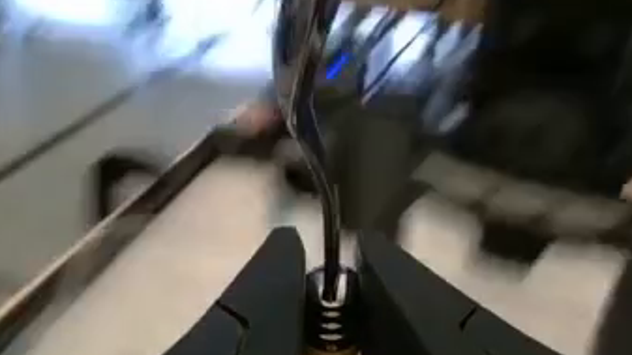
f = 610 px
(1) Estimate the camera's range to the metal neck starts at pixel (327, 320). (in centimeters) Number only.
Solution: 9.6
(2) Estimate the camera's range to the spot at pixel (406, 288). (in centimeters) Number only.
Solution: 8.3
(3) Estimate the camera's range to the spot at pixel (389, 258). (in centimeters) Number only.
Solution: 9.4
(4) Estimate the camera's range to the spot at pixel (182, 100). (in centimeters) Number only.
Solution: 341.2
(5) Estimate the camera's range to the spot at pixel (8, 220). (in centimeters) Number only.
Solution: 215.4
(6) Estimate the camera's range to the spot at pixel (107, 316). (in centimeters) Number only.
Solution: 48.3
